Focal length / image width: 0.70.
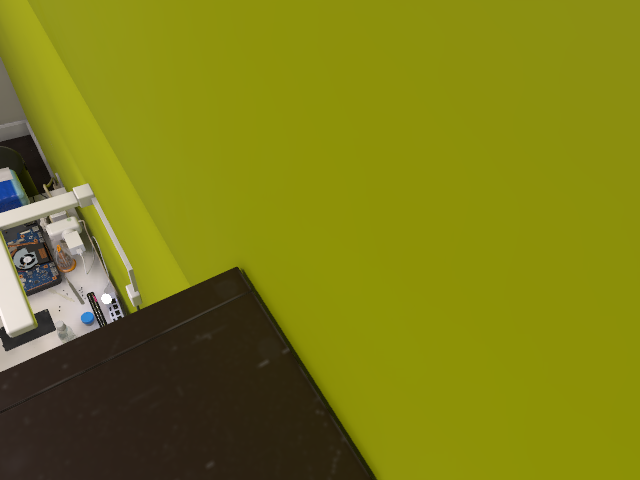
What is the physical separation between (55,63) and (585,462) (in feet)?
2.27

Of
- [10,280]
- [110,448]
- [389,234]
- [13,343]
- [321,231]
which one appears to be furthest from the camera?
[13,343]

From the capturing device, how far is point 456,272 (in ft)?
0.37

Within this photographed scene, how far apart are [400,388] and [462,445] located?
0.03m

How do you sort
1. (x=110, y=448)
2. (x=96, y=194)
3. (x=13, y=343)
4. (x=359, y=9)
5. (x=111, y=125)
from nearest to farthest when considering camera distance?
1. (x=359, y=9)
2. (x=110, y=448)
3. (x=111, y=125)
4. (x=96, y=194)
5. (x=13, y=343)

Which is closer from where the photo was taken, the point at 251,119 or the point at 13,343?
the point at 251,119

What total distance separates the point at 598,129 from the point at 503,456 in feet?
0.31

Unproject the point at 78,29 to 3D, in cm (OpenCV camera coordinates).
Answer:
(-20.5, -17.9, 38.4)

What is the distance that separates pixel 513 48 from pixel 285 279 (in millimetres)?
149

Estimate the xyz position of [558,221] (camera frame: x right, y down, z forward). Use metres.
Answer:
(0.044, -0.003, 0.084)

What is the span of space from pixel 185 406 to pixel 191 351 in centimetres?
2.6

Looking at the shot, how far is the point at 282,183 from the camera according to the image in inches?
6.82

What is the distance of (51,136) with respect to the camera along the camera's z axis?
49.58 inches

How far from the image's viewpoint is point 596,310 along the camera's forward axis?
84mm

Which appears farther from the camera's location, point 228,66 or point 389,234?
point 228,66

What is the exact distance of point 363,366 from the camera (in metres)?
0.18

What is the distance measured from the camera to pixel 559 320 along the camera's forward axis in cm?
9.2

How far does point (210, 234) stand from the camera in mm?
286

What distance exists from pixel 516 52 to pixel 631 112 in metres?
0.02

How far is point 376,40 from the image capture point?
104 mm

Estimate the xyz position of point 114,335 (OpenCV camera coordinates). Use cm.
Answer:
(-10.0, 4.7, 22.0)

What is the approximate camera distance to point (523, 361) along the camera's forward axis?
0.343 feet

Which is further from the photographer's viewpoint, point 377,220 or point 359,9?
point 377,220
